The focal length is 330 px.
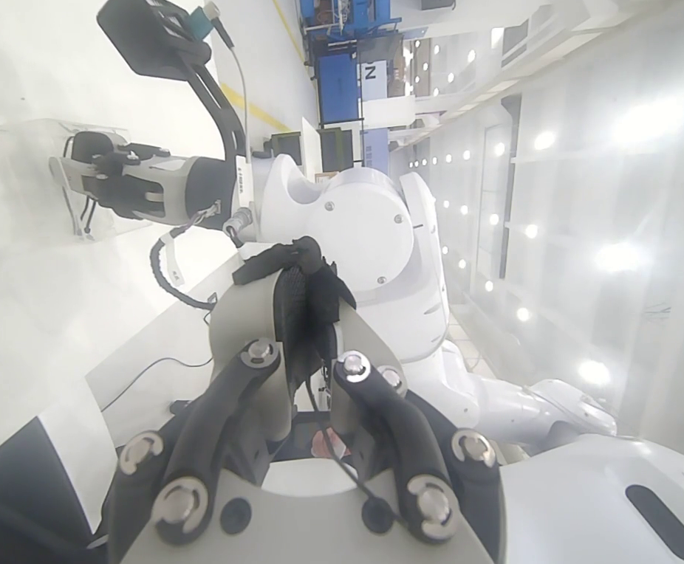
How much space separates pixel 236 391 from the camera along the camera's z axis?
84 millimetres

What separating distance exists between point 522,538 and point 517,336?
19.962 ft

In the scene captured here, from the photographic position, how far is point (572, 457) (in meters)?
0.415

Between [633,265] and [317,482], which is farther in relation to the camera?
[633,265]

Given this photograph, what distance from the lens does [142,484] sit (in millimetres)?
66

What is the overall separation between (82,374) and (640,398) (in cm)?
571.2

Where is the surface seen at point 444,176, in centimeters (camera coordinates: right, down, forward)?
(197.0, -209.8, 668.4)

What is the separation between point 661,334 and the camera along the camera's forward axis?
13.552ft

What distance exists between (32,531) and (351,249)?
2.319ft

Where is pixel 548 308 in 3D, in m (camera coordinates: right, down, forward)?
(3.104, 0.407, 5.313)

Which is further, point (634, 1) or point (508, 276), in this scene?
point (508, 276)

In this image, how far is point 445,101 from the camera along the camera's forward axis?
6.106 m

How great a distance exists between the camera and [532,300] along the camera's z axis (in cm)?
554.4

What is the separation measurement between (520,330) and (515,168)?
8.814 feet

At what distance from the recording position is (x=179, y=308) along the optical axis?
1566 millimetres

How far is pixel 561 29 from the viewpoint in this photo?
452.8 centimetres

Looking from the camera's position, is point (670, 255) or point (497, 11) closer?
point (670, 255)

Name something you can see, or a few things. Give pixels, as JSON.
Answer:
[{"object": "thin black zip tie", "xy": [343, 461]}]
